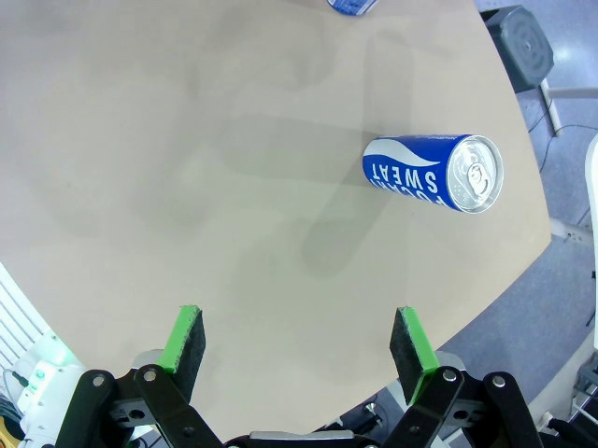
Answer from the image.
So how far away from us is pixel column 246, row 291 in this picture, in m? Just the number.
0.317
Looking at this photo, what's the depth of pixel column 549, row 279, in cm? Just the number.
167.7
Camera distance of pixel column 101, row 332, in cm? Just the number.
29.0
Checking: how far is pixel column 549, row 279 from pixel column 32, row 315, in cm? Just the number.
235.1
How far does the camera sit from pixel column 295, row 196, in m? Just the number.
0.306
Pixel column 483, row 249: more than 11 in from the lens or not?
yes
